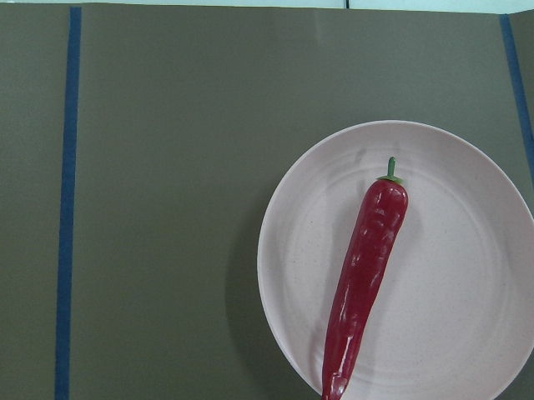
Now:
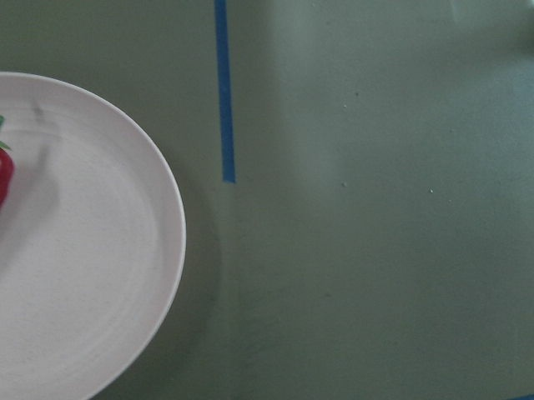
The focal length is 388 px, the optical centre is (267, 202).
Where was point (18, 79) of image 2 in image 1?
[393, 126]
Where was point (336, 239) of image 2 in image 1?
out of view
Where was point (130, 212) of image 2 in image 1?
[477, 234]
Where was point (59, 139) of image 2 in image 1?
[413, 173]
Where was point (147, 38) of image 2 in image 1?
[456, 81]
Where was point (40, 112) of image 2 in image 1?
[400, 152]
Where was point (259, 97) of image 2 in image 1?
out of view
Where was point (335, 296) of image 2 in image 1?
out of view
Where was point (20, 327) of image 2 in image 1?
[408, 335]
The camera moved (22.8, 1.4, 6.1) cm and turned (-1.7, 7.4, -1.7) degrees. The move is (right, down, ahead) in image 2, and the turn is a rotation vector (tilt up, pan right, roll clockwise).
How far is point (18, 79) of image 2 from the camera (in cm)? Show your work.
Same point in image 1: (393, 126)
Lens distortion: small
Without the rotation = (393, 126) rotated by (1.7, -7.4, 1.7) degrees = (342, 120)
Disparity in x = 342 - 18 = 324 px
Pixels from centre = 342 - 267 = 75 px
Depth = (focal length * move right - pixels from centre * move ahead) / disparity = (388 * 22.8 - 75 * 6.1) / 324 = (8846.4 - 457.5) / 324 = 8388.9 / 324 = 25.9 cm
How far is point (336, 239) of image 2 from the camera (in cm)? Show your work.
Same point in image 1: out of view, so can't triangulate
Estimated depth ~ 32.2 cm
